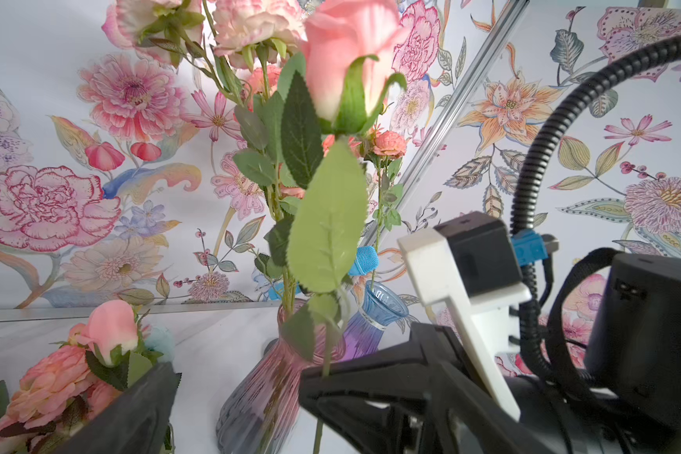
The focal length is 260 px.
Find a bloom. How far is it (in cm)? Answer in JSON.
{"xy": [44, 209], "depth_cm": 36.4}
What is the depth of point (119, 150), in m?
0.378
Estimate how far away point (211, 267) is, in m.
0.574
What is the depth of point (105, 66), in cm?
32.6
